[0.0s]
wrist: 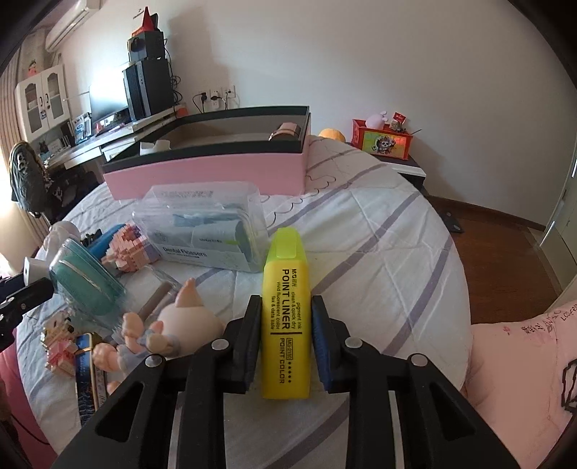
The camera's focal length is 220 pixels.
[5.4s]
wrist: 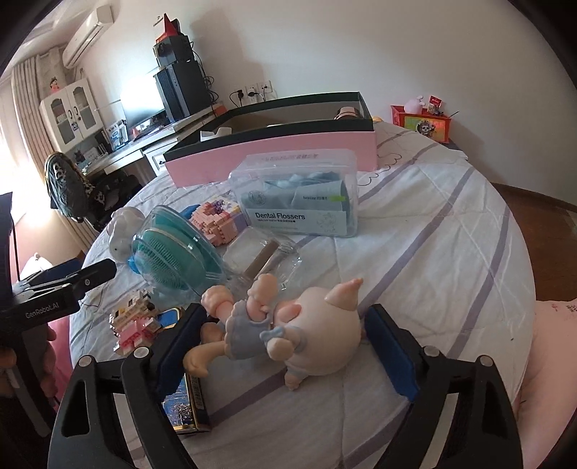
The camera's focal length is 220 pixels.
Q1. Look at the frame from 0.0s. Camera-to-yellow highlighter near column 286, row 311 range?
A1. Its depth is about 11 centimetres.

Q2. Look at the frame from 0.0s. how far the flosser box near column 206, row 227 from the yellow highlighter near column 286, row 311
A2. Somewhere around 7 centimetres.

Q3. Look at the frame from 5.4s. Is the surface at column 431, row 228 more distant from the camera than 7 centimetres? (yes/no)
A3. yes

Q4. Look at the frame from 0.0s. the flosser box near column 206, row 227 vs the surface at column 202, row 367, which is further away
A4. The flosser box near column 206, row 227 lies farther out.

